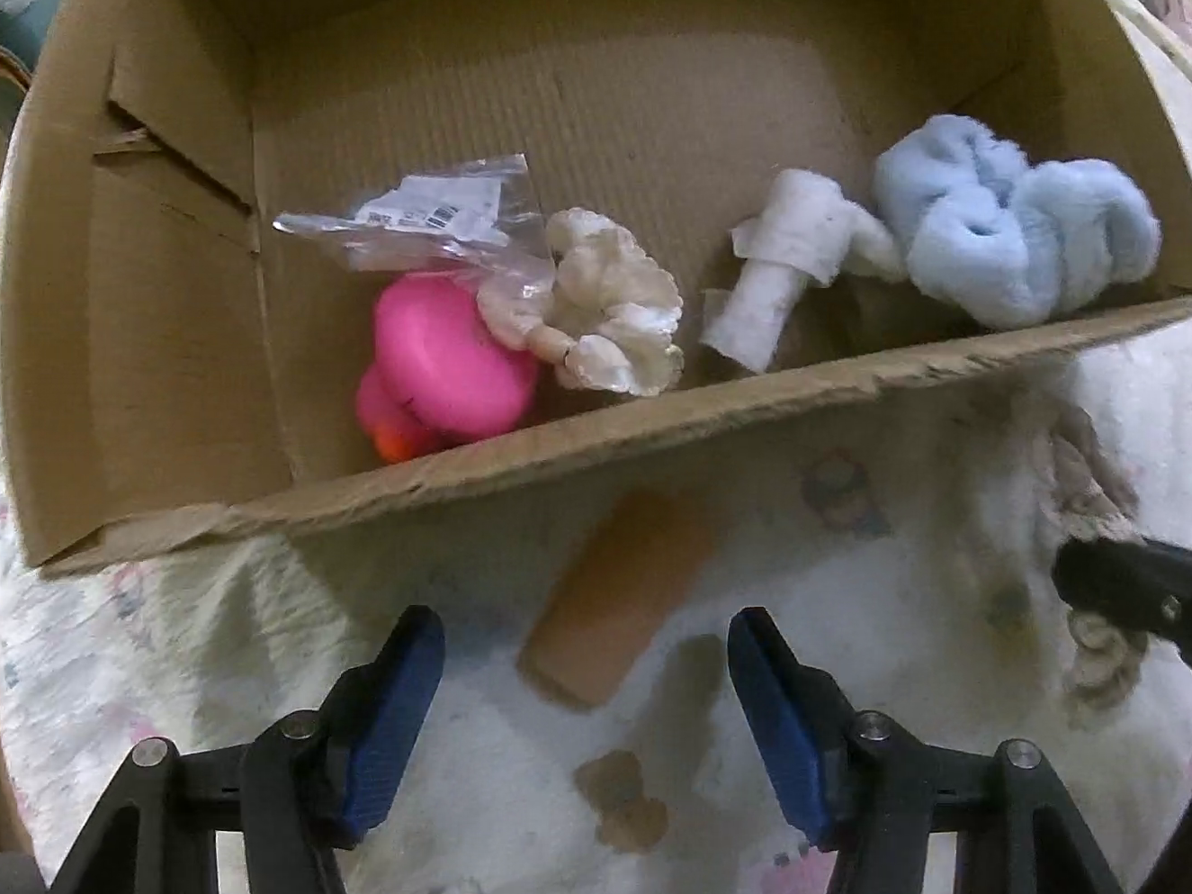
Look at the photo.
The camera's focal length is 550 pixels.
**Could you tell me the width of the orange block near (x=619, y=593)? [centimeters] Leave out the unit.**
2.6

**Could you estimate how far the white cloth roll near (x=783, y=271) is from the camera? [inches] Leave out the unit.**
5.1

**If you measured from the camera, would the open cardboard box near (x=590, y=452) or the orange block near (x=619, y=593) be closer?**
open cardboard box

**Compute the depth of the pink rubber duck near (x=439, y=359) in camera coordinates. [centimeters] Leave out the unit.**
11.1

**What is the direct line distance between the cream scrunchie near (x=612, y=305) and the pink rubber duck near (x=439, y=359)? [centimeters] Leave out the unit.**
3.7

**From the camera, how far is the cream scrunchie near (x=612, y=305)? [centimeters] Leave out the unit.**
10.9

